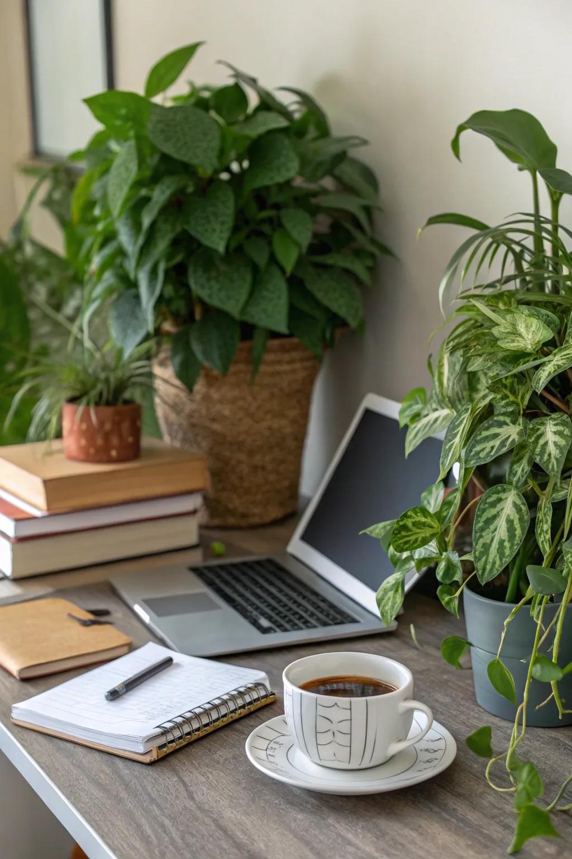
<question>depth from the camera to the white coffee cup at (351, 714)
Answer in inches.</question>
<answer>42.0 in</answer>
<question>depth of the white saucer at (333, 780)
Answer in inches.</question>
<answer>42.6 in</answer>
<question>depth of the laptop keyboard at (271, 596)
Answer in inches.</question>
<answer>56.4 in</answer>
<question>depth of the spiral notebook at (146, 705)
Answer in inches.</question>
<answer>46.7 in</answer>
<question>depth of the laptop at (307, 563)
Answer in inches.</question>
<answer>59.9 in</answer>
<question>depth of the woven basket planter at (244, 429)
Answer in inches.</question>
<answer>63.2 in</answer>
